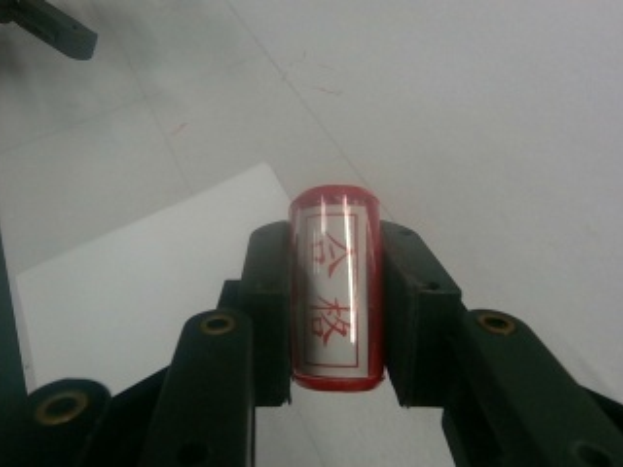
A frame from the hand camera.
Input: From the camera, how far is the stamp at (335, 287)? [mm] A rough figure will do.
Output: 88 mm
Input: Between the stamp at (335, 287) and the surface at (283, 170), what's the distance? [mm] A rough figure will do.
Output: 173 mm
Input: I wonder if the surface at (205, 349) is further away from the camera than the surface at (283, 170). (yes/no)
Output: No
